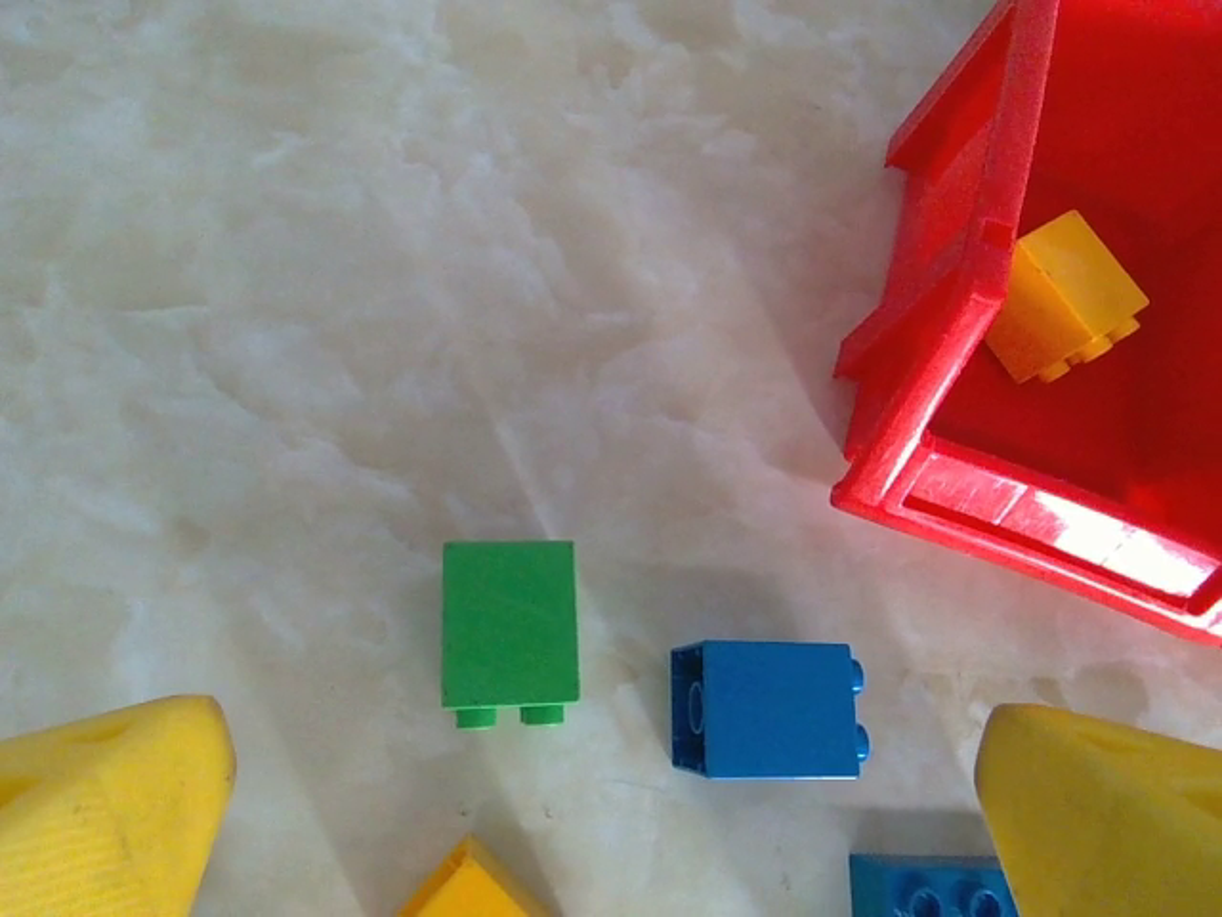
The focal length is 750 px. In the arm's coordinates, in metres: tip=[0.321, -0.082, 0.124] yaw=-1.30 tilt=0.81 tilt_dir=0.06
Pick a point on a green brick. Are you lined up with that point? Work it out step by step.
Green brick: pixel (510, 619)
Spot straight below the gripper: (514, 729)
Gap right in the image ≈ -0.005 m
Gap up in the image ≈ 0.025 m
Image right, in the arm's axes = (cos(yaw), sin(yaw)) = (cos(-1.30), sin(-1.30)) = (0.267, -0.964)
Image up, in the arm's axes = (-sin(yaw), cos(yaw)) = (0.964, 0.267)
Move = gap right × image right + gap up × image up = -0.005 × (0.267, -0.964) + 0.025 × (0.964, 0.267) = (0.023, 0.011) m
New position = tip + move = (0.321, -0.082) + (0.023, 0.011) = (0.344, -0.071) m
Length of the move = √(0.023² + 0.011²) = 0.025 m
Lined up (within 0.02 m)? 0.025 ≥ 0.02, so no
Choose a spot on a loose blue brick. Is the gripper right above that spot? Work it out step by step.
Loose blue brick: pixel (768, 709)
Spot straight below the gripper: (514, 729)
Gap right in the image ≈ 0.056 m
Gap up in the image ≈ 0.005 m
Image right, in the arm's axes = (cos(yaw), sin(yaw)) = (cos(-1.30), sin(-1.30)) = (0.267, -0.964)
Image up, in the arm's axes = (-sin(yaw), cos(yaw)) = (0.964, 0.267)
Move = gap right × image right + gap up × image up = 0.056 × (0.267, -0.964) + 0.005 × (0.964, 0.267) = (0.020, -0.053) m
New position = tip + move = (0.321, -0.082) + (0.020, -0.053) = (0.341, -0.135) m
Length of the move = √(0.020² + (-0.053)²) = 0.057 m
Lined up (within 0.02 m)? 0.057 ≥ 0.02, so no
